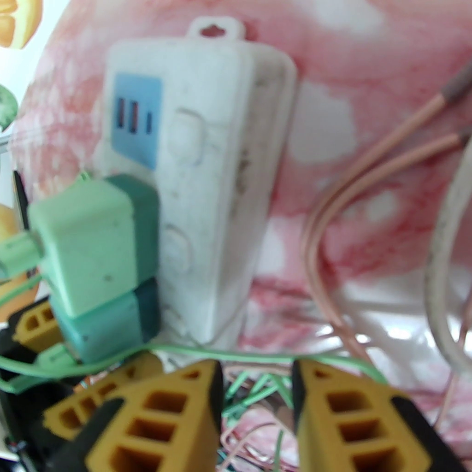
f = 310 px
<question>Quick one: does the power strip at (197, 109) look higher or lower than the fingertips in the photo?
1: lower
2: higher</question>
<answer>2: higher</answer>
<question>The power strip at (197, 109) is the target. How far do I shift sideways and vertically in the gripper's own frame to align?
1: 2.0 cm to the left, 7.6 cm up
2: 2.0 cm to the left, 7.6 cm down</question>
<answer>1: 2.0 cm to the left, 7.6 cm up</answer>
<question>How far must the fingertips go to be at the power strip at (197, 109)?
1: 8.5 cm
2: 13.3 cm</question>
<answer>1: 8.5 cm</answer>
